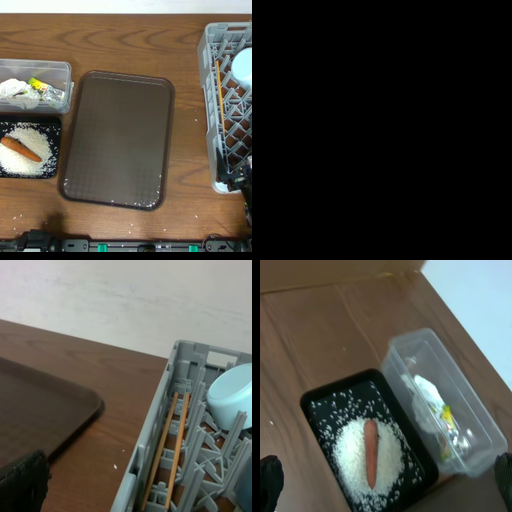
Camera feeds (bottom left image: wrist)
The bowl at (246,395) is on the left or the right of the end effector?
Should be right.
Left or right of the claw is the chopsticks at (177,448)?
It's right for the chopsticks at (177,448).
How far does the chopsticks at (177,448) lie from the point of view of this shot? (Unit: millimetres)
It's about 309 millimeters away.
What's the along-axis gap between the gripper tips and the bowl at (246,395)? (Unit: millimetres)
Something like 202 millimeters.
